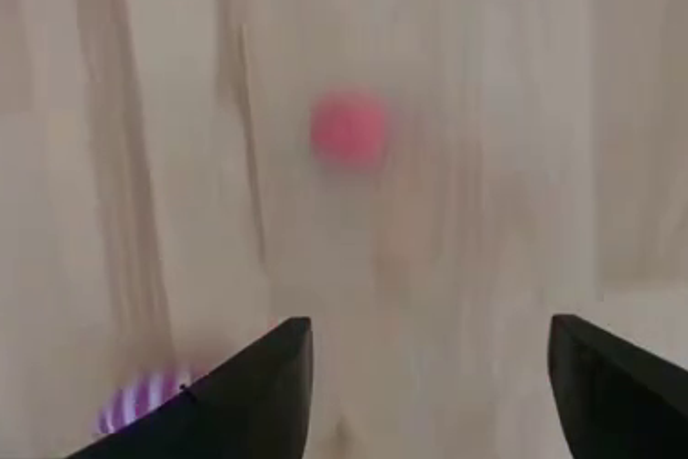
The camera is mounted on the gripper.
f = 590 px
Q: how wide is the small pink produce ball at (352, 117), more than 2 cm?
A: yes
